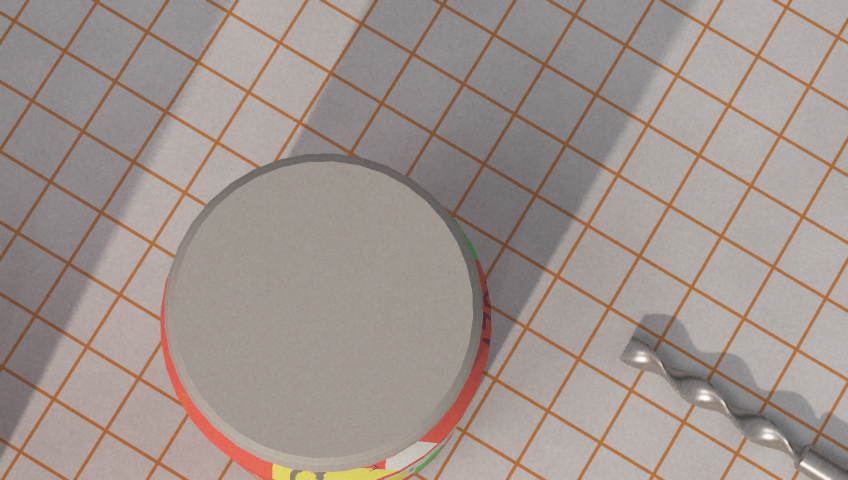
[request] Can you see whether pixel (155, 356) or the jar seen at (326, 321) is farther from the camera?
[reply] Pixel (155, 356)
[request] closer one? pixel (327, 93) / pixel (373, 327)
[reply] Pixel (373, 327)
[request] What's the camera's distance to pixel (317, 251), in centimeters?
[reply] 38.3 cm
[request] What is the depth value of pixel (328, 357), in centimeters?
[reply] 38.0 cm
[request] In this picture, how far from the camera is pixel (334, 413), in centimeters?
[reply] 37.8 cm
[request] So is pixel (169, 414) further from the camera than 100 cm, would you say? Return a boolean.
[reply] False
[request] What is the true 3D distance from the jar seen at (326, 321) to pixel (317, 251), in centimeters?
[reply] 1.3 cm
